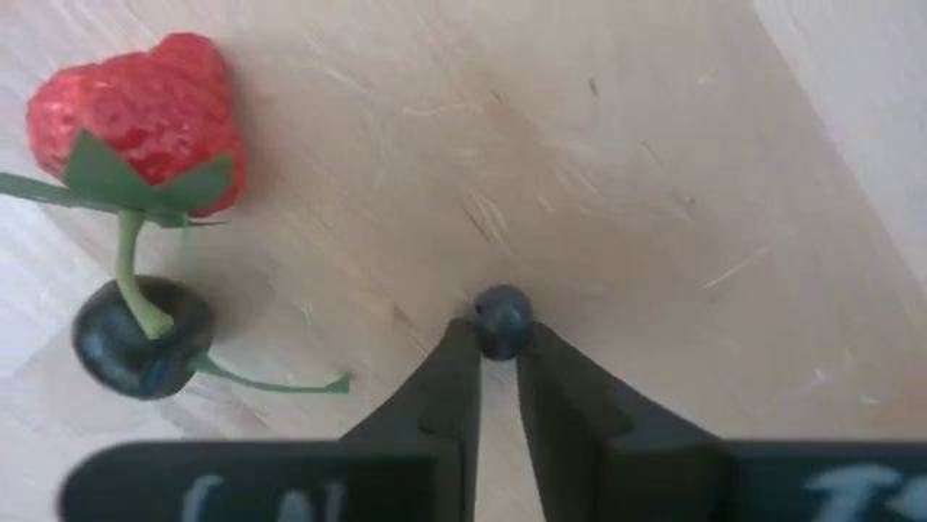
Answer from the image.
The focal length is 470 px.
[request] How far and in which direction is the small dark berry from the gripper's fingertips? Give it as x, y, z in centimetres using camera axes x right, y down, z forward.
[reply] -0.2, -0.6, -0.8
